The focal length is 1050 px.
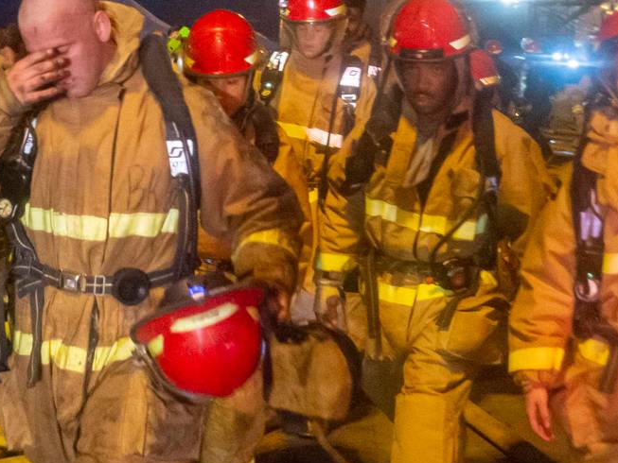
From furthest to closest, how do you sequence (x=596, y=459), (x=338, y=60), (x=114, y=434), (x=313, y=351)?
(x=338, y=60)
(x=313, y=351)
(x=596, y=459)
(x=114, y=434)

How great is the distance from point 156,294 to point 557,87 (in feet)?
74.5

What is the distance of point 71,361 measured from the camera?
2582mm

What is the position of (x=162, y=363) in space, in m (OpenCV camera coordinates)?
(-0.35, 0.31, 2.47)

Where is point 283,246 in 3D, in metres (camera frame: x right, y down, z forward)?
(-0.07, 0.04, 2.76)

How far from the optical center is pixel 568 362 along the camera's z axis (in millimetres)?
3254

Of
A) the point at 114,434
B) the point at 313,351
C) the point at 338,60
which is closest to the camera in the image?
the point at 114,434

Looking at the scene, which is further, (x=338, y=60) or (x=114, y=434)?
(x=338, y=60)

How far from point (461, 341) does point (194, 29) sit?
2.00 meters

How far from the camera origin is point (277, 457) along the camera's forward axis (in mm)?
4877

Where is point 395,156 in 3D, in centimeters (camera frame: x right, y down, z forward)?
(30, -27, 379)

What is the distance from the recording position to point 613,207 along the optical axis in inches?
121

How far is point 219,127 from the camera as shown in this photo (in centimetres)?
273

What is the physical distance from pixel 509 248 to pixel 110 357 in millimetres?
1701

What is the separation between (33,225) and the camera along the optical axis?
8.78 feet

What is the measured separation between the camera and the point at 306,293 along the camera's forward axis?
15.7 ft

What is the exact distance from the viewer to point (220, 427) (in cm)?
395

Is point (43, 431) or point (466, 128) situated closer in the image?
point (43, 431)

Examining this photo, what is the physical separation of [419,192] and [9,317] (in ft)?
5.18

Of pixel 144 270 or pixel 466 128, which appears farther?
pixel 466 128

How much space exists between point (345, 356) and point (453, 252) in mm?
590

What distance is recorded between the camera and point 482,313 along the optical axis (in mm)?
3631

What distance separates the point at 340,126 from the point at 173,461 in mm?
2716
